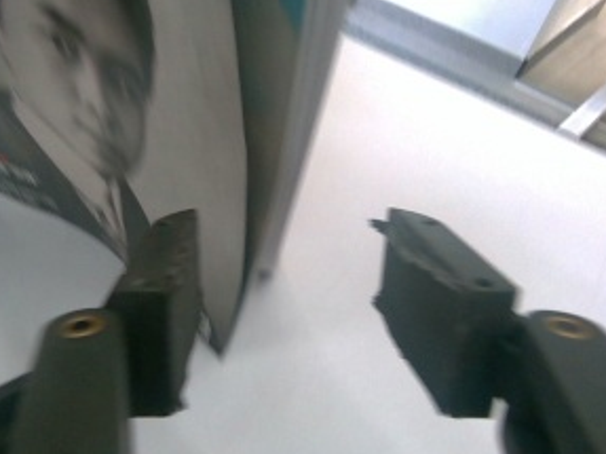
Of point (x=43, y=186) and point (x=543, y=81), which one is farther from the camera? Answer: point (x=543, y=81)
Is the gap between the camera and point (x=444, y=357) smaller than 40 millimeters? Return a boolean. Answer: false
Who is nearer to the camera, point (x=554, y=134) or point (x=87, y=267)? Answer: point (x=87, y=267)
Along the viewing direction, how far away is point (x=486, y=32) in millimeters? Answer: 1658 millimeters
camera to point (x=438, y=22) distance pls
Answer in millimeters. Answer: 1728 millimeters
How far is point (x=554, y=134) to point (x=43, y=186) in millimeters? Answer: 395 millimeters
